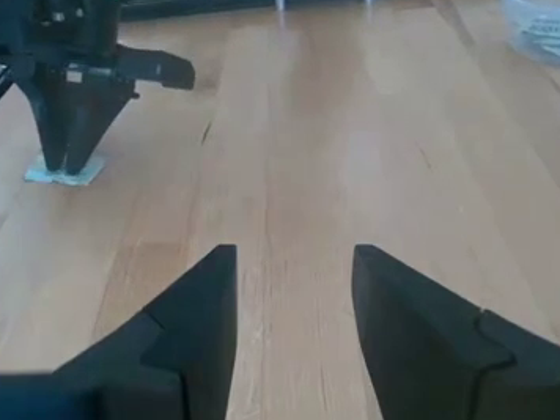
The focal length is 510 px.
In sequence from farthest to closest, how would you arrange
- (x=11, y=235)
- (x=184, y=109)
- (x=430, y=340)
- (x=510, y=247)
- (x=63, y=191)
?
(x=184, y=109) > (x=63, y=191) > (x=11, y=235) > (x=510, y=247) > (x=430, y=340)

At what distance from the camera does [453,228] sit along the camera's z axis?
31.2 cm

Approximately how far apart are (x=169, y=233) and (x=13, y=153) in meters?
0.197

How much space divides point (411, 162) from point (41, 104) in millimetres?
263

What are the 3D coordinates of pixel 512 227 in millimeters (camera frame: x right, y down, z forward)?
(137, 10, 308)

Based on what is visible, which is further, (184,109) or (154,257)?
(184,109)

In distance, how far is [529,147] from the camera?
0.368m

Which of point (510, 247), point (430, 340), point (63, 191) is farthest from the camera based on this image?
point (63, 191)

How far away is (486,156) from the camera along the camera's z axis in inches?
14.34

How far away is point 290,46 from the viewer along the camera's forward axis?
0.546m

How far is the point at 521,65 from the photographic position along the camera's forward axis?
46.1cm

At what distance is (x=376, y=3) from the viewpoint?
0.623 metres

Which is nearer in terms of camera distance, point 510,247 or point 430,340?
point 430,340

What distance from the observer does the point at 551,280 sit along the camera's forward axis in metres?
0.277

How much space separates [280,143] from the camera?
15.76 inches

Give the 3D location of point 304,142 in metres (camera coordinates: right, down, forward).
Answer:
(0.018, -0.053, 0.397)

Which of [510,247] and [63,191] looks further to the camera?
[63,191]

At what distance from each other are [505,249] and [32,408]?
30.0 cm

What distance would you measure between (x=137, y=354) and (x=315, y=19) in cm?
59.6

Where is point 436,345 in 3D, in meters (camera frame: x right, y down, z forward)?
(0.022, 0.019, 0.073)

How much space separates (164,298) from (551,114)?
0.399 metres

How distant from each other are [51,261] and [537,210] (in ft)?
0.998

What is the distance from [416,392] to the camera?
81mm
